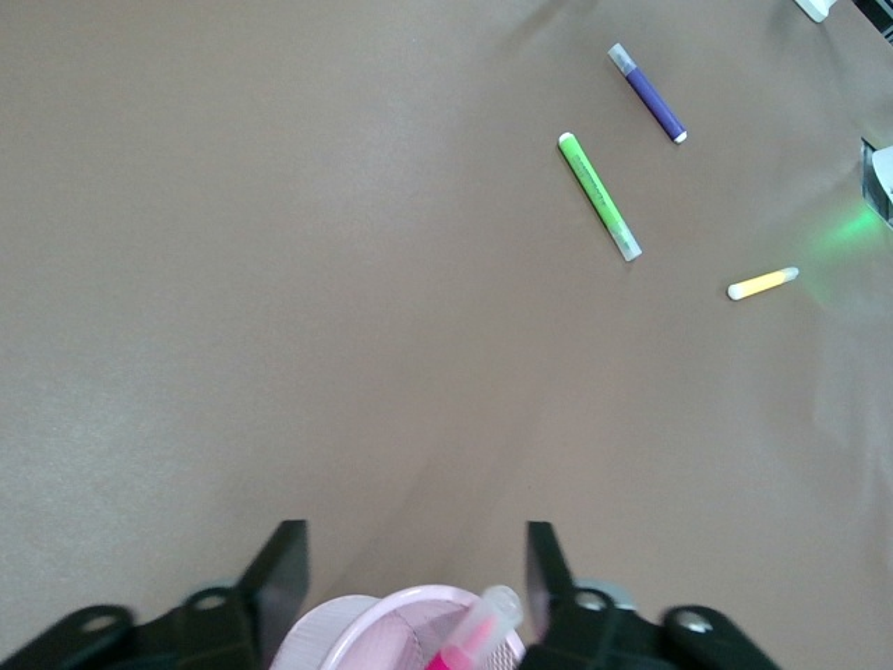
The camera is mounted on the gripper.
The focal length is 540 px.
hand-cam up/down offset from the tool axis to the pink cup seen at 348,635 (cm) ... down 3.7
forward distance from fingertips along the gripper's pointing direction to the pink cup seen at 348,635 (cm) ... 1.1
the pink cup seen at 348,635 offset from gripper (L/R) (cm) ... left 2.4
